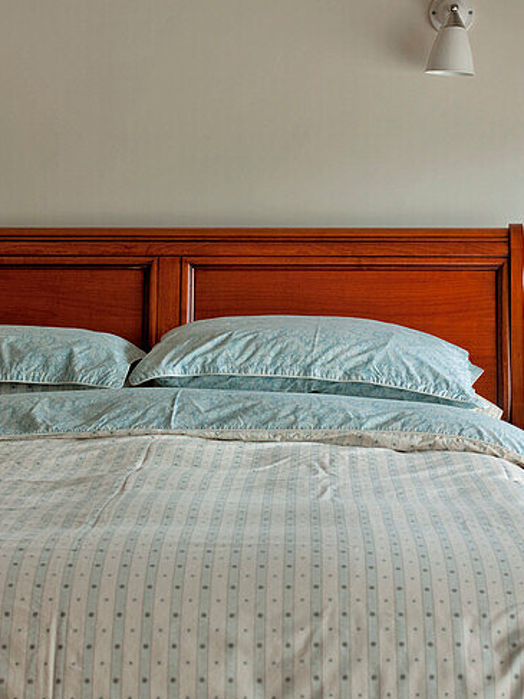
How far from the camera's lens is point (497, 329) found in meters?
4.09

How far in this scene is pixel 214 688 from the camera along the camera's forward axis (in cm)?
184

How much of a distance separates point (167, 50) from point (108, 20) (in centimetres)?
20

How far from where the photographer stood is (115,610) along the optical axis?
6.29 feet

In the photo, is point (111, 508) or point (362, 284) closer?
point (111, 508)

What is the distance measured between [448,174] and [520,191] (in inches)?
9.1

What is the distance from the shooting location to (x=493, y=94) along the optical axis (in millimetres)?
4185

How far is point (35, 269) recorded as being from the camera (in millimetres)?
4188

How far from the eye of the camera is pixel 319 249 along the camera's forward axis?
4.12 metres

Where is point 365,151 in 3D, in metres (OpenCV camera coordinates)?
(0.32, -0.62, 4.21)

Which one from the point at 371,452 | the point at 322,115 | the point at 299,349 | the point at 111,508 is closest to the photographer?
the point at 111,508

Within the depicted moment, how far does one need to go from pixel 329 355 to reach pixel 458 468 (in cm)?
97

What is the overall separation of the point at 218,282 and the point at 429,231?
67cm

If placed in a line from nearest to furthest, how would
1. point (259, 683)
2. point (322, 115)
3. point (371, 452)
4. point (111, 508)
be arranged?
1. point (259, 683)
2. point (111, 508)
3. point (371, 452)
4. point (322, 115)

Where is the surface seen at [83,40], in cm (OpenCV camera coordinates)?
(-55, -96, 425)

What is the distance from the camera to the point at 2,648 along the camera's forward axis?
6.24 ft

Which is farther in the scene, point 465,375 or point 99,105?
point 99,105

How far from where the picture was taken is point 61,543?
2.07 metres

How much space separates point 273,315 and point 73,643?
2.21m

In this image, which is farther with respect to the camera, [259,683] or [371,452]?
[371,452]

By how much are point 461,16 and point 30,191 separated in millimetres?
1437

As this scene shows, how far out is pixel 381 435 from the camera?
117 inches

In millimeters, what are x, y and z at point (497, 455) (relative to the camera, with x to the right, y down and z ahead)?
(501, 226, 2856)
